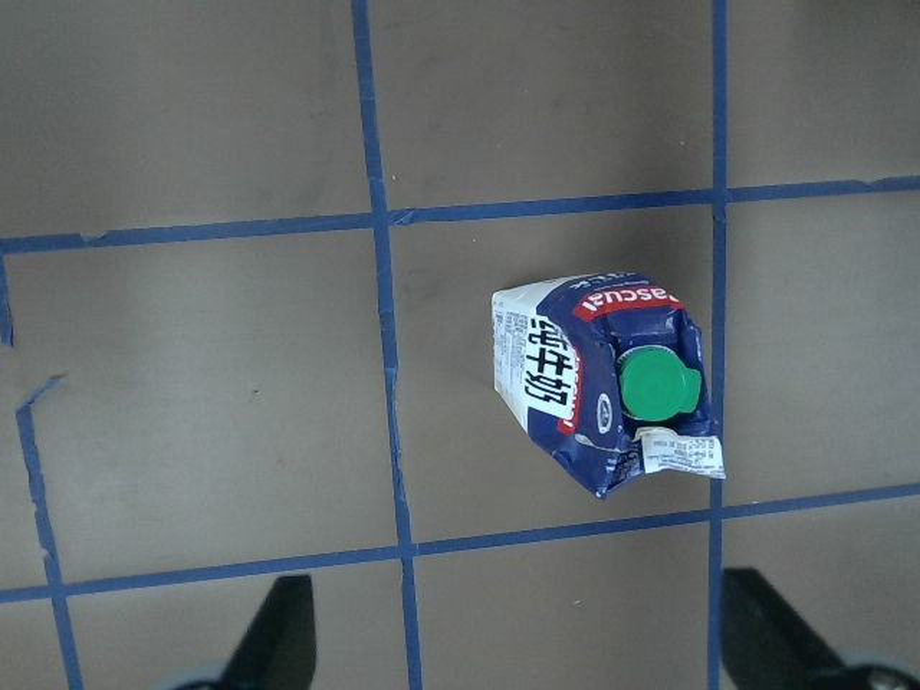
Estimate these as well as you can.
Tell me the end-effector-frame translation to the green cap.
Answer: 2.8 inches to the right / 1.0 inches up / 5.0 inches forward.
